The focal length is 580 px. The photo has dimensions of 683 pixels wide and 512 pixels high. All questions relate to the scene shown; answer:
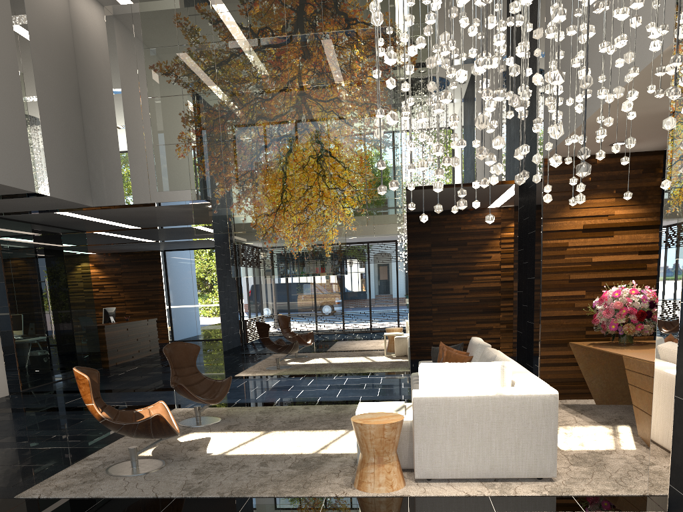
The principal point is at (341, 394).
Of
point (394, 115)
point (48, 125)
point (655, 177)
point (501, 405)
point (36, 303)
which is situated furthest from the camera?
point (36, 303)

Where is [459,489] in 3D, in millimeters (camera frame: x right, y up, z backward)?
(850, -687, -4131)

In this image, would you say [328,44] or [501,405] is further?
[328,44]

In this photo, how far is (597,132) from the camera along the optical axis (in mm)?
2501

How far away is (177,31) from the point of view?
7.07 metres

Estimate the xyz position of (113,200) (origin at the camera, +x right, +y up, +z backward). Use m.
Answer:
(-3.35, 2.85, -8.46)

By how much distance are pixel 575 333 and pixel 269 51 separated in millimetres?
5030

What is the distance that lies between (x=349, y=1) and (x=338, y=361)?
4.51 metres

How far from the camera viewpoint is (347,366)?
857 cm

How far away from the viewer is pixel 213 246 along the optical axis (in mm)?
16836

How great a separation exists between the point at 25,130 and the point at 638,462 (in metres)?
7.67

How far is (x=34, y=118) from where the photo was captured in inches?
283

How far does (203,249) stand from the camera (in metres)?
17.6

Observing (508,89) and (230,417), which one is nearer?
(230,417)

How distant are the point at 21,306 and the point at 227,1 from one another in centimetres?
577

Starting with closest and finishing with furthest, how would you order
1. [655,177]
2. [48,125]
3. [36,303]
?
[655,177] < [48,125] < [36,303]

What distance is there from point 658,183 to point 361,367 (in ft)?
14.2

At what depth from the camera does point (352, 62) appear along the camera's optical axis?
22.7 ft

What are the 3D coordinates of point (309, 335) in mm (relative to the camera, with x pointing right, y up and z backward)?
(-470, 878, -8536)

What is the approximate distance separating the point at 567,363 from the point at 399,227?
2999mm

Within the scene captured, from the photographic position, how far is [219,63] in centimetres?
709

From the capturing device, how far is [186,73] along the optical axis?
7147 millimetres

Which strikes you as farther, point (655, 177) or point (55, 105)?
point (55, 105)
